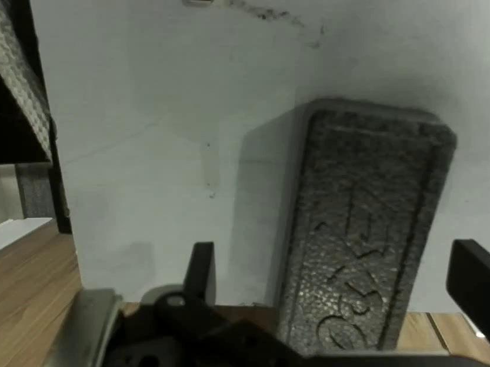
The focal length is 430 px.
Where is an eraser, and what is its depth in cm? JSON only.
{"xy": [369, 193], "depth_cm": 16.3}
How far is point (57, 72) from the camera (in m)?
0.190
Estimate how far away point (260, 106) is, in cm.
18.4
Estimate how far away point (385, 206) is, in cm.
16.4
